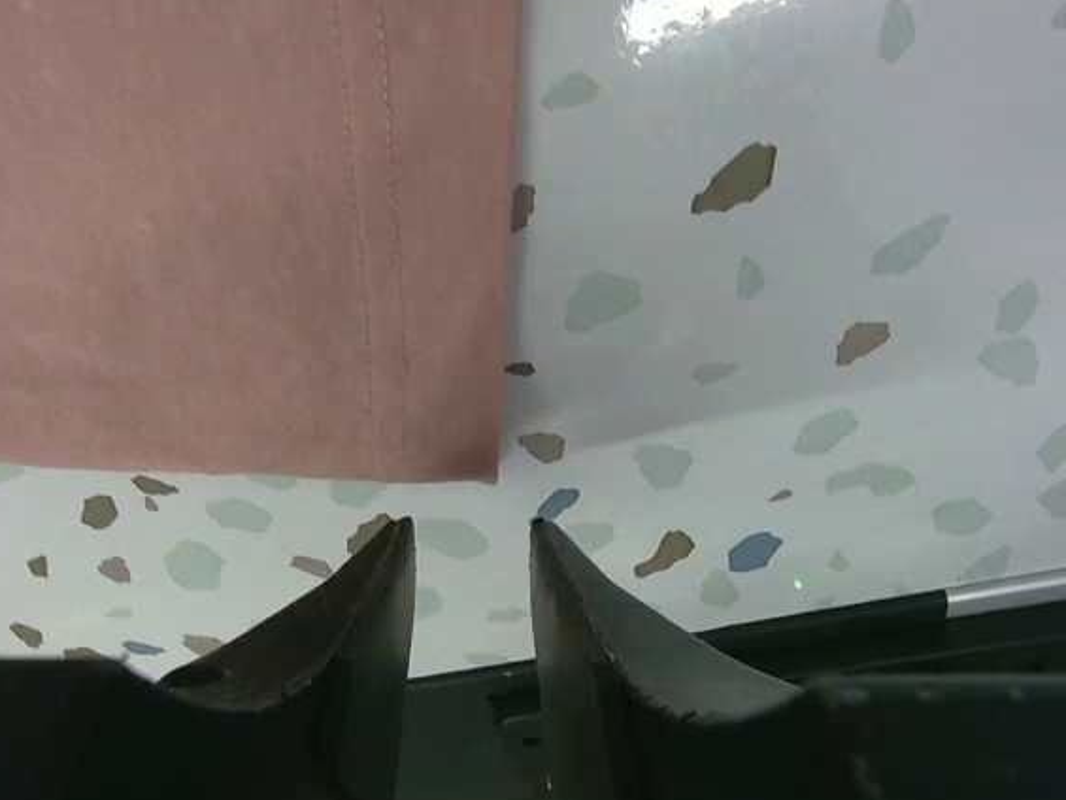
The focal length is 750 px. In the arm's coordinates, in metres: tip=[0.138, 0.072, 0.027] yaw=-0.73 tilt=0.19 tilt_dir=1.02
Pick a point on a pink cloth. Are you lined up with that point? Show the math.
Pink cloth: at (183, 227)
Where the gripper would land: (475, 461)
Offset right in the image ≈ -0.052 m
Offset up in the image ≈ 0.055 m
Image right, in the arm's axes = (cos(yaw), sin(yaw)) = (cos(-0.73), sin(-0.73)) = (0.745, -0.667)
Image up, in the arm's axes = (-sin(yaw), cos(yaw)) = (0.667, 0.745)
Move = offset right * image right + offset up * image up = -0.052 * (0.745, -0.667) + 0.055 * (0.667, 0.745) = (-0.002, 0.076) m
Goal = tip + move = (0.138, 0.072) + (-0.002, 0.076) = (0.136, 0.148) m
Length of the move = sqrt((-0.002)^2 + 0.076^2) = 0.076 m
Lined up (within 0.02 m)? 0.076 >= 0.02, so no
